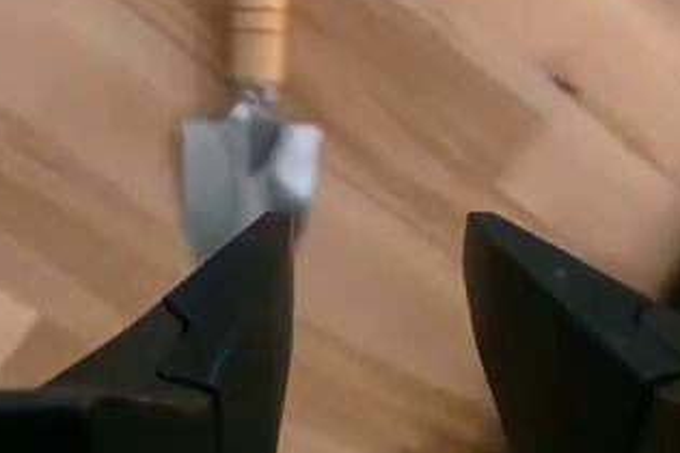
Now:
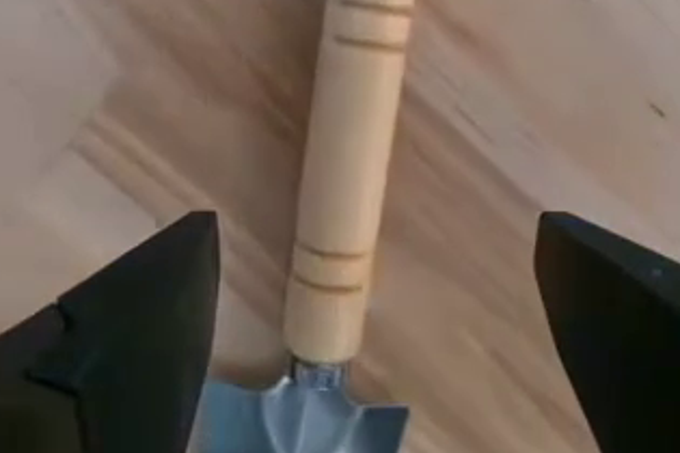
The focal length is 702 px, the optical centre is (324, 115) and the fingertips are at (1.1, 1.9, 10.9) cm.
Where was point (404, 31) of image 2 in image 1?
out of view
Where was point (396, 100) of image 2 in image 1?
out of view
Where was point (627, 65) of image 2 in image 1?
out of view
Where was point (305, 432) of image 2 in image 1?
[251, 149]
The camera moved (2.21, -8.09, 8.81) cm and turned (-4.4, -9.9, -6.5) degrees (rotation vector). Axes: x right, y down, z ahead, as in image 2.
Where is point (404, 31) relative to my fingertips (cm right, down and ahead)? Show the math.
In image 1: out of view, so can't triangulate
Estimated depth ~ 13.9 cm
Right of the camera = (x - centre x) * depth / focal length = (404 - 324) * 13.9 / 702 = 1.6 cm
Down from the camera = (y - centre y) * depth / focal length = (31 - 115) * 13.9 / 702 = -1.7 cm
From the fingertips = (right, down, depth) - fingertips = (1.6, -1.7, 13.9) - (1.1, 1.9, 10.9) = (0.5, -3.6, 3.0) cm
If I closed now, would that point be between the fingertips? no
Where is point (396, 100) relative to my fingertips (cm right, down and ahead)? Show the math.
In image 1: out of view, so can't triangulate
Estimated depth ~ 14.2 cm
Right of the camera = (x - centre x) * depth / focal length = (396 - 324) * 14.2 / 702 = 1.5 cm
Down from the camera = (y - centre y) * depth / focal length = (100 - 115) * 14.2 / 702 = -0.3 cm
From the fingertips = (right, down, depth) - fingertips = (1.5, -0.3, 14.2) - (1.1, 1.9, 10.9) = (0.4, -2.2, 3.3) cm
If I closed now, would that point be between the fingertips? no
